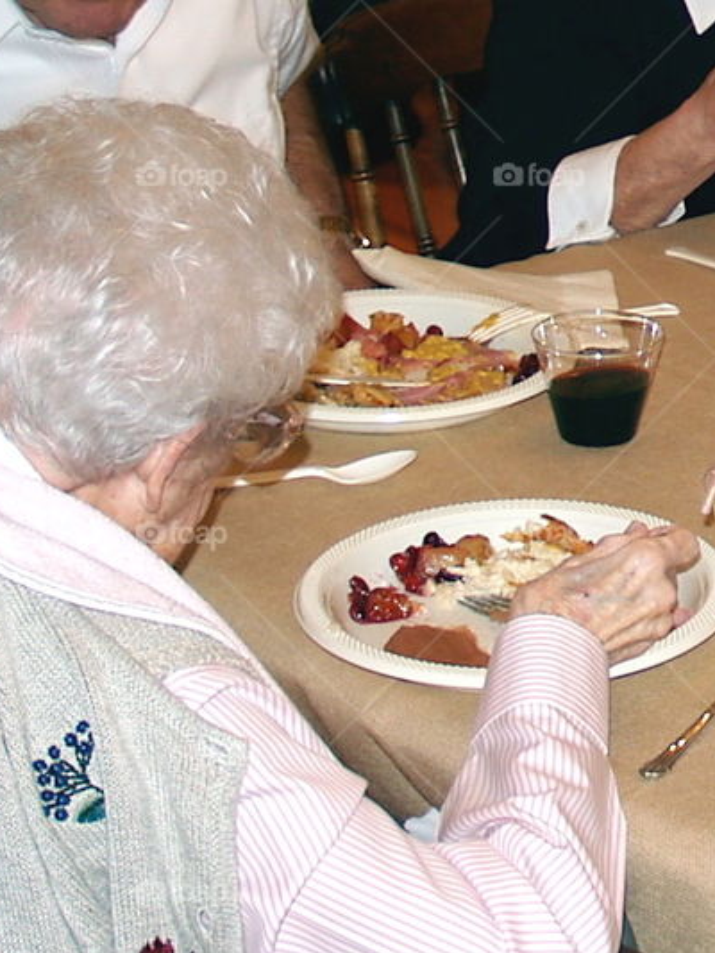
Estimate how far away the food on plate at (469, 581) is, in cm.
138.3
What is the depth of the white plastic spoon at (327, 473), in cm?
153.8
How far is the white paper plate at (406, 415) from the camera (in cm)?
159.7
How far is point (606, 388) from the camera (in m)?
1.530
